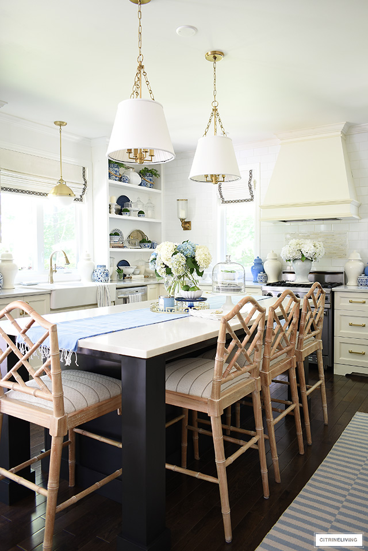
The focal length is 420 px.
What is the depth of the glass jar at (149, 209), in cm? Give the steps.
Edge pixels: (149, 198), (149, 218)
Real size ≈ 29.0 cm
Size in pixels = 218 − 198 = 20 px
Distance from the camera = focal length × real size / size in pixels = 420 × 29.0 / 20 = 609.0 cm
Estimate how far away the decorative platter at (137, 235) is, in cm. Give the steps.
Edge pixels: (129, 234), (148, 240)
Real size ≈ 29.9 cm
Size in pixels = √((148 − 129)² + (240 − 234)²) = 20 px
Distance from the camera = focal length × real size / size in pixels = 420 × 29.9 / 20 = 627.9 cm
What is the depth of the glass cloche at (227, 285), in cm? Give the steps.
Edge pixels: (228, 254), (228, 310)
Real size ≈ 34.1 cm
Size in pixels = 310 − 254 = 56 px
Distance from the camera = focal length × real size / size in pixels = 420 × 34.1 / 56 = 255.8 cm
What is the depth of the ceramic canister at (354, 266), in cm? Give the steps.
Edge pixels: (359, 254), (346, 285)
Real size ≈ 38.0 cm
Size in pixels = √((359 − 346)² + (285 − 254)²) = 34 px
Distance from the camera = focal length × real size / size in pixels = 420 × 38.0 / 34 = 469.4 cm
